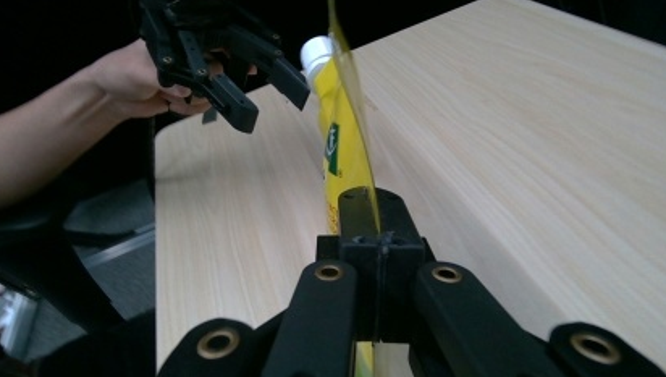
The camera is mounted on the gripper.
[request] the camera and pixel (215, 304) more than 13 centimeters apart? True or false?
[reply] true
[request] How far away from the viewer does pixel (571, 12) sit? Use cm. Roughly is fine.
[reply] 127 centimeters
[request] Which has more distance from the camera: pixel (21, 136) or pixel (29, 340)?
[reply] pixel (29, 340)
